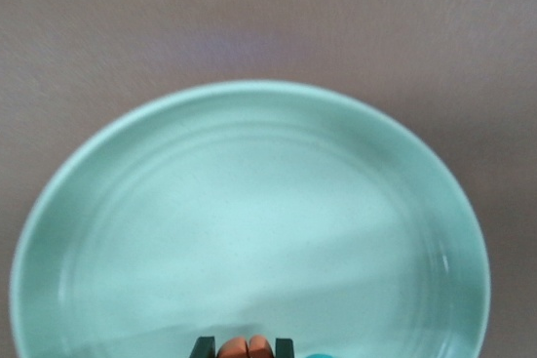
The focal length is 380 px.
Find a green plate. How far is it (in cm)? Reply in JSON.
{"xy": [274, 210], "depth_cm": 16.7}
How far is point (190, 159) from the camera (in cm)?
15.5
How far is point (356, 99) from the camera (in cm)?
15.9
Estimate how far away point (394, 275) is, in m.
0.178
